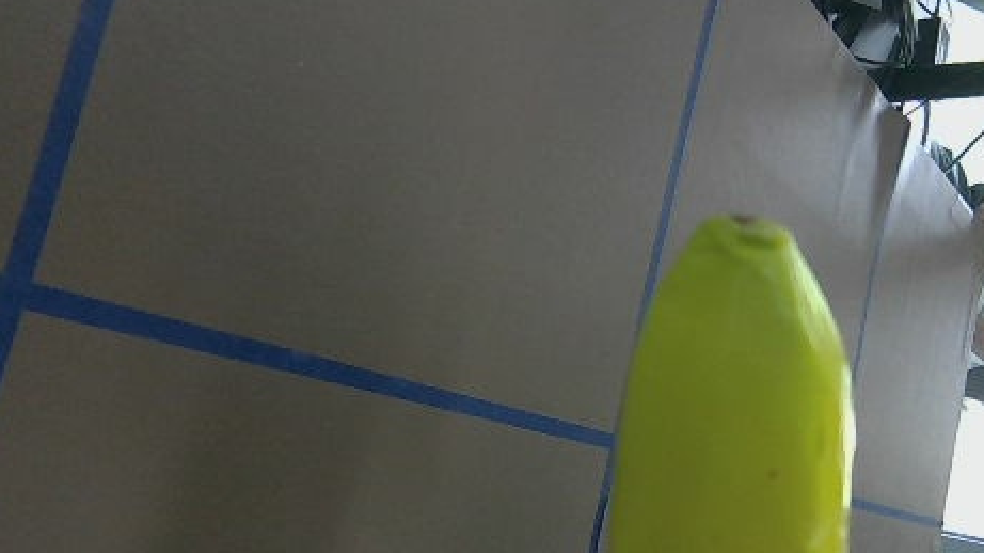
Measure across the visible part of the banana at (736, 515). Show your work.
Real span: about 2.9 cm
Edges: (612, 511), (849, 519)
Apparent span = sqrt((849 - 612)^2 + (519 - 511)^2) = 237 px
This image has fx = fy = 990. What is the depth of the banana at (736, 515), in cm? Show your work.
Depth = focal length * real span / apparent span = 990 * 2.9 / 237 = 12.1 cm
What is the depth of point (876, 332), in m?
1.03
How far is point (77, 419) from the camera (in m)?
0.37
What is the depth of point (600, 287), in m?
0.62
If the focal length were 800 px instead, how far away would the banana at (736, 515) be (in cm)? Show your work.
Depth = focal length * real span / apparent span = 800 * 2.9 / 237 = 9.8 cm
